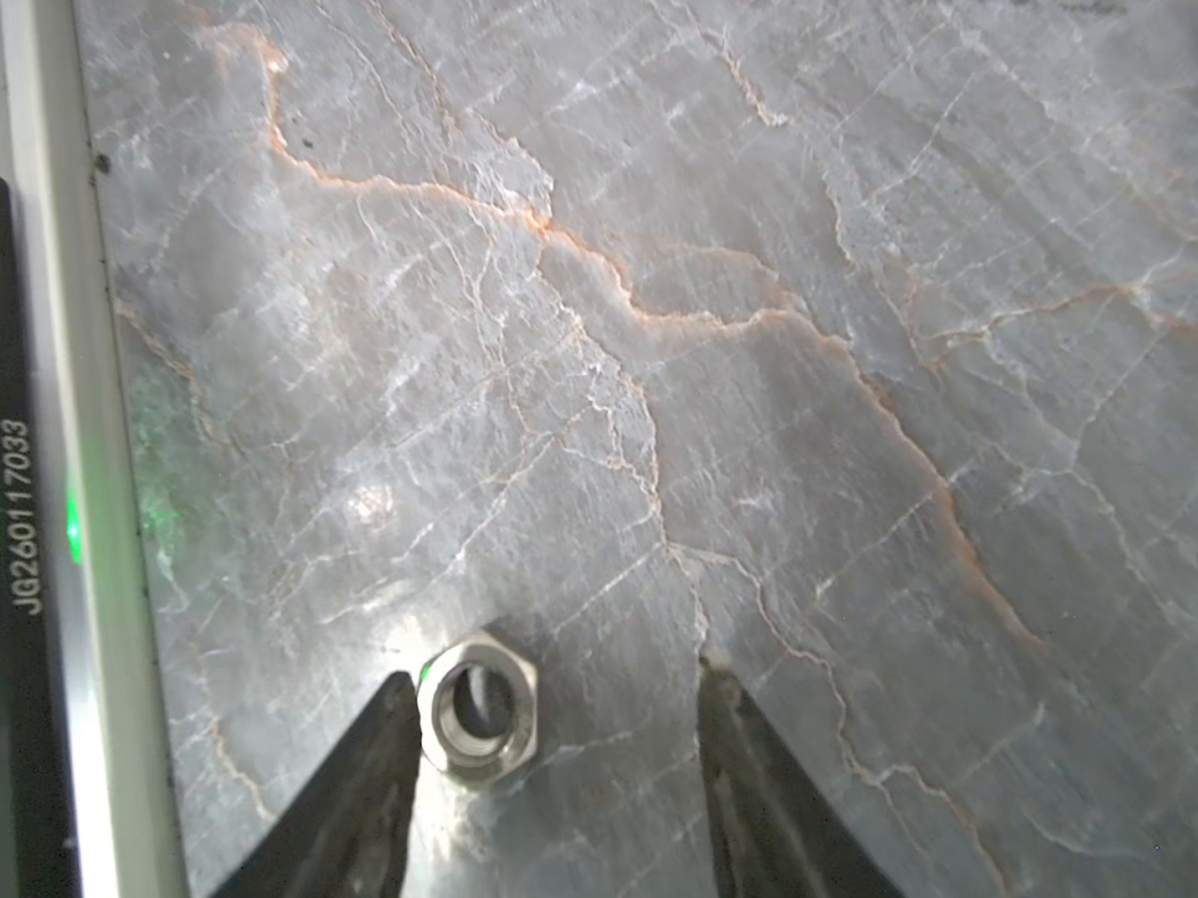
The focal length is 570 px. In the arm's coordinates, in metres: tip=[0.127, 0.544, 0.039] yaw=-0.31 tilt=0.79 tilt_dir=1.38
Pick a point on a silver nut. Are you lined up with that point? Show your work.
Silver nut: pixel (475, 745)
Going straight down, the gripper lands at: (563, 678)
Error right in the image ≈ -0.018 m
Error up in the image ≈ -0.012 m
Image right, in the arm's axes = (cos(yaw), sin(yaw)) = (cos(-0.31), sin(-0.31)) = (0.952, -0.305)
Image up, in the arm's axes = (-sin(yaw), cos(yaw)) = (0.305, 0.952)
Move = error right × image right + error up × image up = -0.018 × (0.952, -0.305) + (-0.012) × (0.305, 0.952) = (-0.021, -0.006) m
New position = tip + move = (0.127, 0.544) + (-0.021, -0.006) = (0.106, 0.538) m
Length of the move = √((-0.021)² + (-0.006)²) = 0.022 m
Lined up (within 0.02 m)? 0.022 ≥ 0.02, so no
